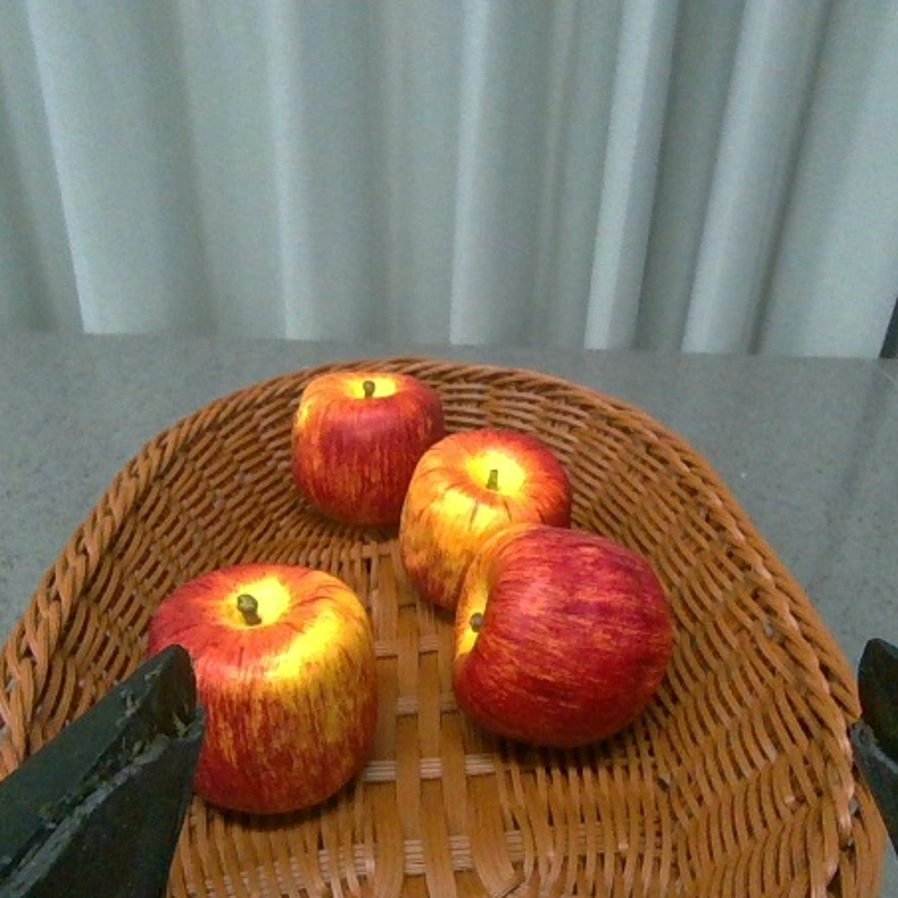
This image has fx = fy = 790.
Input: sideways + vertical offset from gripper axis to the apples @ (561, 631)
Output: Right by 2.6 cm / down by 8.1 cm.
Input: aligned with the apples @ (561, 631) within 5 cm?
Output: no
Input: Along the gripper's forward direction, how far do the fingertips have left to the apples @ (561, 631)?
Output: Approx. 10.1 cm.
